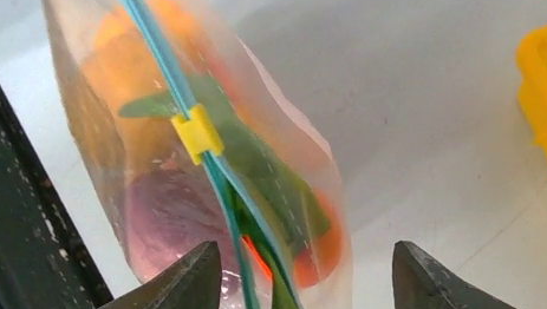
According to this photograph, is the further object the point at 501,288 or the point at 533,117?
the point at 533,117

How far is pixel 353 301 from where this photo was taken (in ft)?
1.120

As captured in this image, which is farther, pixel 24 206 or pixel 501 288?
pixel 24 206

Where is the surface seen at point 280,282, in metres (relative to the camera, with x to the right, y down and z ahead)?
(0.002, 0.038, 0.147)

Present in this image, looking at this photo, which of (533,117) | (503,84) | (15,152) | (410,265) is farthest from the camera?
(15,152)

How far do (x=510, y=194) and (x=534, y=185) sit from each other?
19 mm

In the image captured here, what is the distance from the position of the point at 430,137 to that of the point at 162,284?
31.6 cm

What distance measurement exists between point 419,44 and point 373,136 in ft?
0.305

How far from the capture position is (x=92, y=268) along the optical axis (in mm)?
382

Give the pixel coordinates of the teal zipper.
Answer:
[143, 37]

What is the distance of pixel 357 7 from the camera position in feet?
1.454

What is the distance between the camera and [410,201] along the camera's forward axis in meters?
0.366

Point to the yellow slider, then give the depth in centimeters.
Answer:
(196, 133), 14.2 centimeters

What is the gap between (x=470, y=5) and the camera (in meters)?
0.429

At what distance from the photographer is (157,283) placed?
107mm

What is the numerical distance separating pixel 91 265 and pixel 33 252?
0.046 meters

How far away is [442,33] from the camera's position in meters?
0.421

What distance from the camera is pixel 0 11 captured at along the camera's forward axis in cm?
50.1

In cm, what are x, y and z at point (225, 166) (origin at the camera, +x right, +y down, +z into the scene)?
(-1.3, 0.4, 14.2)
